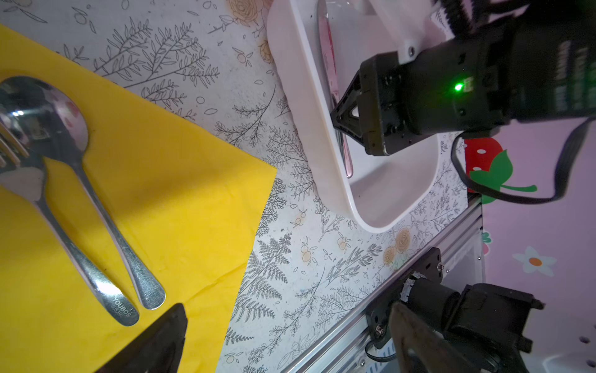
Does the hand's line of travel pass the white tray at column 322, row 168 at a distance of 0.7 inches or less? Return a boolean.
false
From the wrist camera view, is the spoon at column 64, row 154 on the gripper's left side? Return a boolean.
true
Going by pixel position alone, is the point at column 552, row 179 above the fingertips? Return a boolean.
true
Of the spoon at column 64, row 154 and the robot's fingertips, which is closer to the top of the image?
the spoon at column 64, row 154
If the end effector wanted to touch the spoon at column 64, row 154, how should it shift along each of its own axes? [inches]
5.8 inches left, then 1.9 inches up, then 2.9 inches forward
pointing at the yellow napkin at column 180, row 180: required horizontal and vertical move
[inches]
3.5 inches left, then 0.8 inches up
